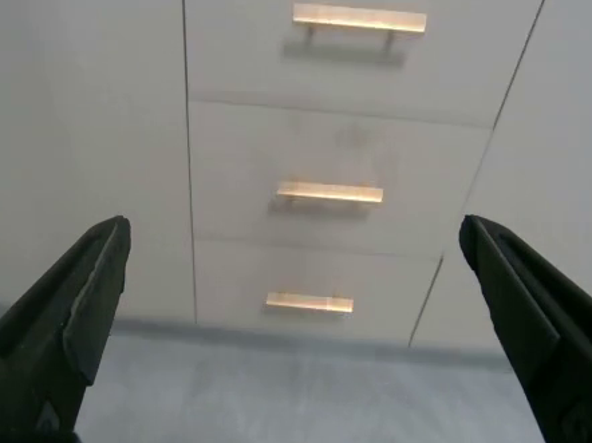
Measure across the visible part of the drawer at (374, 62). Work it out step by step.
Real span ~ 41.2 cm
Edges: (188, 62), (516, 62)
Span in the image = 516 - 188 = 328 px
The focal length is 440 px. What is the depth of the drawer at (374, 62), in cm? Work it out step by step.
Distance = focal length * real span / span in the image = 440 * 41.2 / 328 = 55.3 cm
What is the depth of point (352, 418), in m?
0.79
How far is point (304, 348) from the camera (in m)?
0.90
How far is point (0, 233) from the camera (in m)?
0.76
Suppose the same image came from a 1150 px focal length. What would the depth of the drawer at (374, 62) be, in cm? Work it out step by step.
Distance = focal length * real span / span in the image = 1150 * 41.2 / 328 = 144.5 cm
